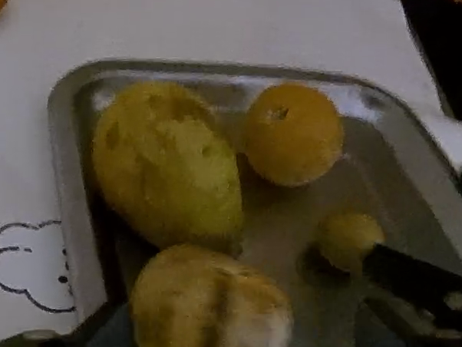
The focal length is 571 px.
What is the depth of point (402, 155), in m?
0.310
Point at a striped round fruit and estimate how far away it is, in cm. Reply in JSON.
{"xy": [211, 317], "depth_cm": 15.5}
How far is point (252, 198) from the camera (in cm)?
25.4
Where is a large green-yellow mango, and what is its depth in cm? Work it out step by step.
Location: (167, 165)
Edge pixels: (94, 172), (236, 161)
Size in pixels = √((236 - 94)² + (172 - 161)²) = 142 px
Physical size ≈ 5.1 cm
Depth = focal length · physical size / size in pixels = 571 · 5.1 / 142 = 20.5 cm
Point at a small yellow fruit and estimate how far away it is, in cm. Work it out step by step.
Location: (347, 238)
Edge pixels: (329, 263), (363, 213)
Size in pixels = √((363 - 329)² + (263 - 213)²) = 60 px
Physical size ≈ 2.5 cm
Depth = focal length · physical size / size in pixels = 571 · 2.5 / 60 = 23.8 cm
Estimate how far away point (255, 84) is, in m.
0.298
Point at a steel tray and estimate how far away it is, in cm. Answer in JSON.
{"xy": [69, 129], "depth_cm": 23.0}
